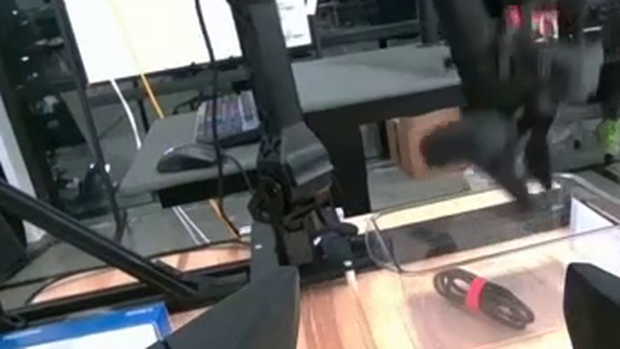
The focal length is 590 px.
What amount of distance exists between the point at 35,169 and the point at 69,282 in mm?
3092

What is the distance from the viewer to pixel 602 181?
2.812 meters

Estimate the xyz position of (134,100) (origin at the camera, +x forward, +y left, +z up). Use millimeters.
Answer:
(3157, 886, 380)

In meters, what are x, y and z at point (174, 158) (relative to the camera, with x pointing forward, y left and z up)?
(1.071, 0.233, 0.028)

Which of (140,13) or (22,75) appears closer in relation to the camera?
(140,13)

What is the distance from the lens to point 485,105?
1.582 ft

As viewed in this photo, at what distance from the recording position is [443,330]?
508mm

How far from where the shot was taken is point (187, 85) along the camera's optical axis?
3.214m

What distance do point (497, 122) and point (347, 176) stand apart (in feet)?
1.964

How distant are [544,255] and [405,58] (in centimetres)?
96.0

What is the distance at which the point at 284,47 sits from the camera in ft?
2.159

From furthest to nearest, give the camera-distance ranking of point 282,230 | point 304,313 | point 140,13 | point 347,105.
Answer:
1. point 140,13
2. point 347,105
3. point 282,230
4. point 304,313

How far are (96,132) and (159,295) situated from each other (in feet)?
9.587

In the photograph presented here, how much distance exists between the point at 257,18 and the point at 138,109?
2672mm

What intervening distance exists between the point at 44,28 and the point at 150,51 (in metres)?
0.851

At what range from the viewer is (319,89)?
3.887ft

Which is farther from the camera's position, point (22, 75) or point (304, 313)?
point (22, 75)

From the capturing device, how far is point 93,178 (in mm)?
3656

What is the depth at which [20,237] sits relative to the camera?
3.329 metres

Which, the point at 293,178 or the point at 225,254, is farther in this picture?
the point at 225,254

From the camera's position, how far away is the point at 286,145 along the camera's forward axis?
669 millimetres

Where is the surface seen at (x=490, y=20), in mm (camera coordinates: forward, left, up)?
(472, -150, 127)

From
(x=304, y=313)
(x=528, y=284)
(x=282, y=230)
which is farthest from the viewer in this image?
(x=282, y=230)
